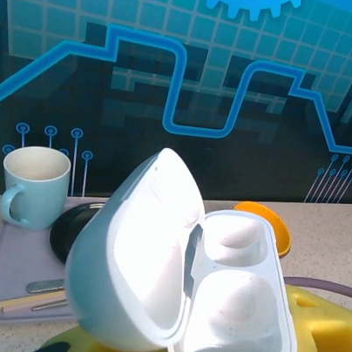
The open white charging case near (237, 314) sits 0.07 metres from the camera.
As the crow flies, the mug near (31, 188) to the open white charging case near (237, 314) is 0.46 metres.
Measured end to end, the mug near (31, 188) is approximately 0.12 metres.
